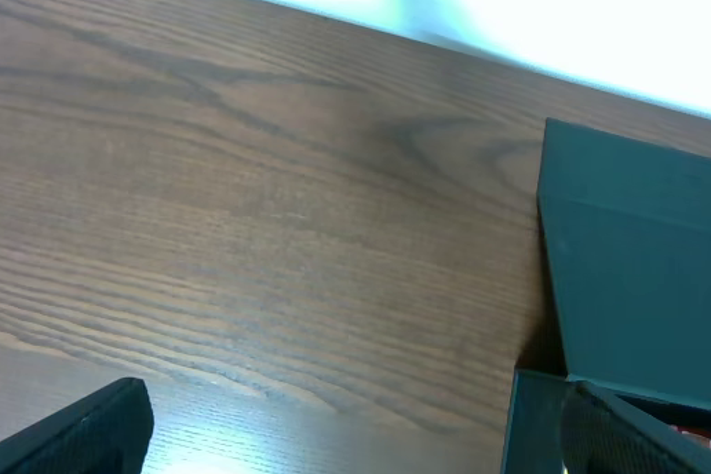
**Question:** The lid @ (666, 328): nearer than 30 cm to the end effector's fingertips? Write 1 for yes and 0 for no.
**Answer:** 0

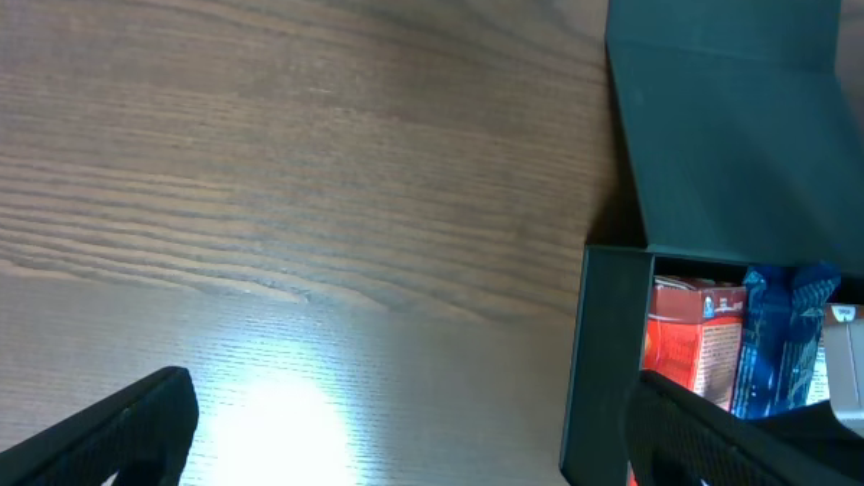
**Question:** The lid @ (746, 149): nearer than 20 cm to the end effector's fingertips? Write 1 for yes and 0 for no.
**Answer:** 0

